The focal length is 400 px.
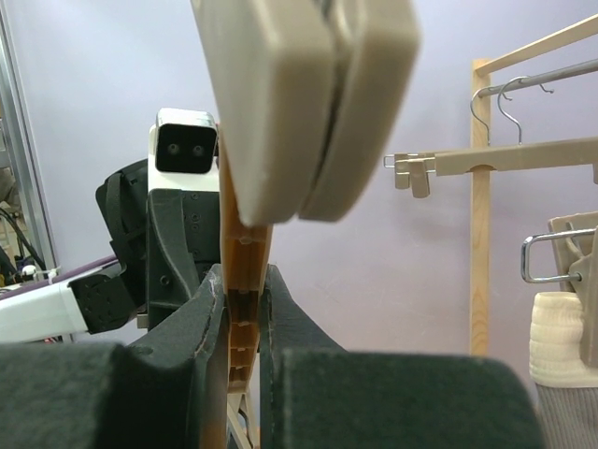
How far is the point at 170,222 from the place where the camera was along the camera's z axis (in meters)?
0.250

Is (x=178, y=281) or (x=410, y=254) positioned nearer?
(x=178, y=281)

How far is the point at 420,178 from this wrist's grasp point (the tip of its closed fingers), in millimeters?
473

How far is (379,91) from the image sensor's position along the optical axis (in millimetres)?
58

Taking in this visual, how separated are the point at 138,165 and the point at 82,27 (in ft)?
1.474

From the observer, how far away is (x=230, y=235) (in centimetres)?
9.8

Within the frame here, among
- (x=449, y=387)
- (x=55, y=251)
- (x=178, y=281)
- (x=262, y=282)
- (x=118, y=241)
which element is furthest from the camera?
(x=55, y=251)

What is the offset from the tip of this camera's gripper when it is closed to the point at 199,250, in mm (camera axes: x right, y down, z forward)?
(-47, -2, 114)

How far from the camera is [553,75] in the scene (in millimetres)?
404

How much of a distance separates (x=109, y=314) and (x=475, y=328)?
0.551 m

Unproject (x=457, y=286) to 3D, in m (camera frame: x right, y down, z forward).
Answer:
(0.281, 0.111, 0.744)

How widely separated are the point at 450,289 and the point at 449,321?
6.2cm

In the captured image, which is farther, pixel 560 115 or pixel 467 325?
pixel 467 325

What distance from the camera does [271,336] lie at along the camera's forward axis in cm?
8.3

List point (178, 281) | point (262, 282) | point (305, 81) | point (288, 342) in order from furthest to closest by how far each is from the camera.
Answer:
1. point (178, 281)
2. point (262, 282)
3. point (288, 342)
4. point (305, 81)

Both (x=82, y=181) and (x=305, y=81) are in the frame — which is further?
(x=82, y=181)

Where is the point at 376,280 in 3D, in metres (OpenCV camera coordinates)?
(0.137, 0.100, 0.738)

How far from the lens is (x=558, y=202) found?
71.6 centimetres

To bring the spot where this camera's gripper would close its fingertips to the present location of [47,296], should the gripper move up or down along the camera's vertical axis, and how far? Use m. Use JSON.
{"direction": "down", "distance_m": 0.055}

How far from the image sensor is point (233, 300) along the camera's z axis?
110mm

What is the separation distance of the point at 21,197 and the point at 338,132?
0.786 meters

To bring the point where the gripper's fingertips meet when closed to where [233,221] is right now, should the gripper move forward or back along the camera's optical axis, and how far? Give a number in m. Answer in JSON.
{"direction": "back", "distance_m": 0.053}

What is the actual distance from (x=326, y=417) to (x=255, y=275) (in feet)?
0.255

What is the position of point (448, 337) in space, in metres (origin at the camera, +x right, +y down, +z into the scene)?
(0.272, 0.207, 0.765)

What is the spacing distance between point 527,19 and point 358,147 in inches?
28.60

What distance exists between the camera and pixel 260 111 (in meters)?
0.061

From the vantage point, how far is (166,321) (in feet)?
0.293
